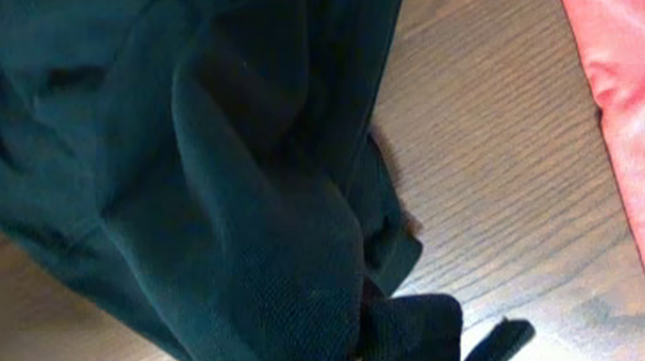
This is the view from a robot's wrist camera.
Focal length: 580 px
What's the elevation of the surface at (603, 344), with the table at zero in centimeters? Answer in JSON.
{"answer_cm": 0.0}
